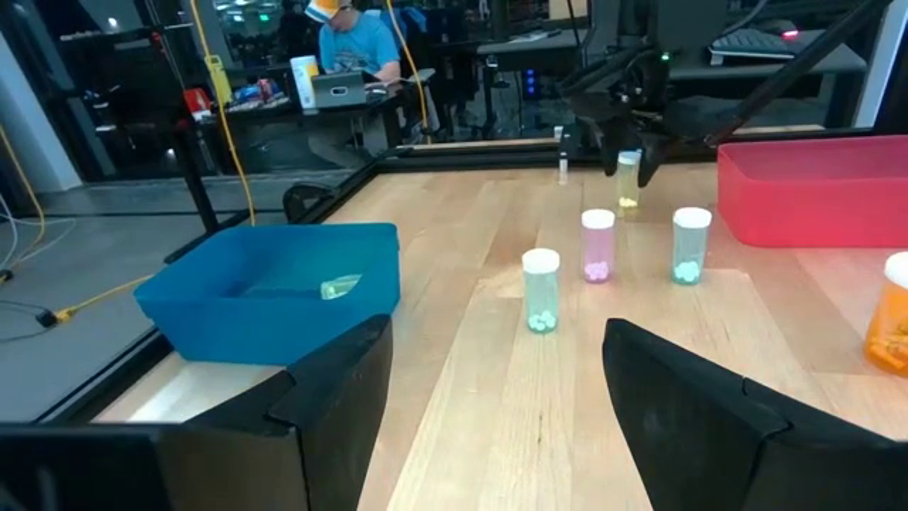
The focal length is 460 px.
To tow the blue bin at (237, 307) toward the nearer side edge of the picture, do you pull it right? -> No.
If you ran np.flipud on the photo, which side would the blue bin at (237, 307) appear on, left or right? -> Left.
